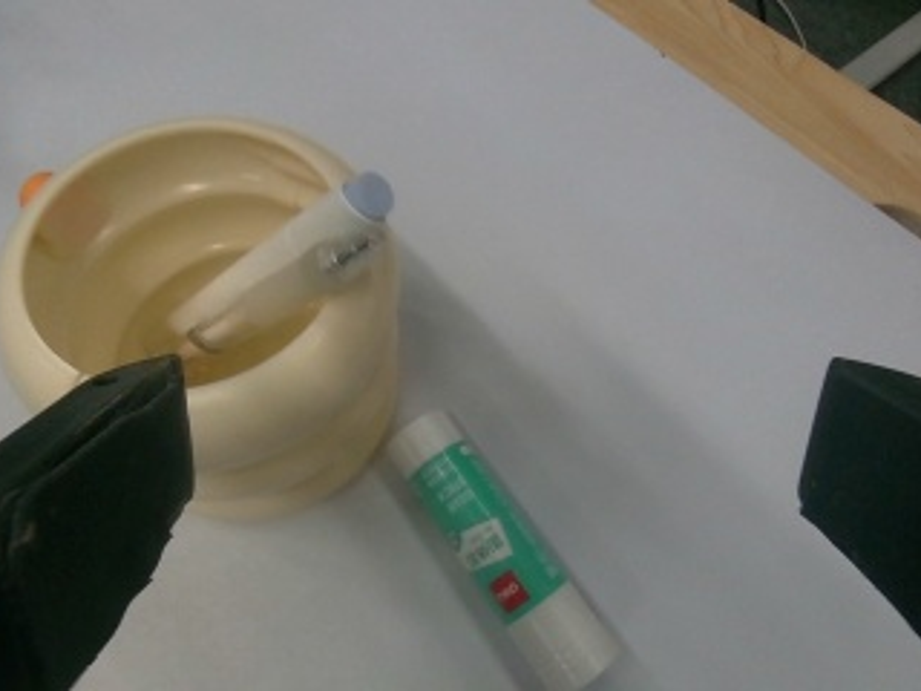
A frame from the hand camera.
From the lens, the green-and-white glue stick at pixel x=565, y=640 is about 18.6 cm away.
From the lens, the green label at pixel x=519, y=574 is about 19.3 cm away.
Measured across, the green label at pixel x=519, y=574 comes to 2.4 cm.
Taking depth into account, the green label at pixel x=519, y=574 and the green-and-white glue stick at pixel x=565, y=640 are 2.3 cm apart.
